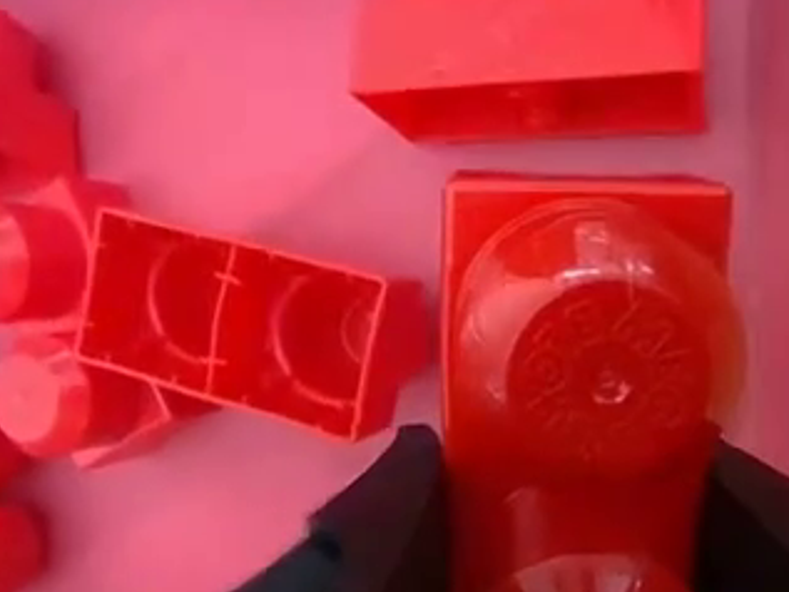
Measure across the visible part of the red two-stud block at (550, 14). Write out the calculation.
True size ≈ 6.2 cm
Edge pixels: (357, 22), (702, 9)
Size in the image = √((702 - 357)² + (22 - 9)²) = 345 px
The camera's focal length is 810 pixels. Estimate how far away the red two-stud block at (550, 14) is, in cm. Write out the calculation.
Distance from the camera = focal length · true size / size in the image = 810 · 6.2 / 345 = 14.6 cm
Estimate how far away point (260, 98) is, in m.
0.18
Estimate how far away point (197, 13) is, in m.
0.19
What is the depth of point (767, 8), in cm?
15.7
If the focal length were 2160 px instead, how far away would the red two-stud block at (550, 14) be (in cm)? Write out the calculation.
Distance from the camera = focal length · true size / size in the image = 2160 · 6.2 / 345 = 38.8 cm
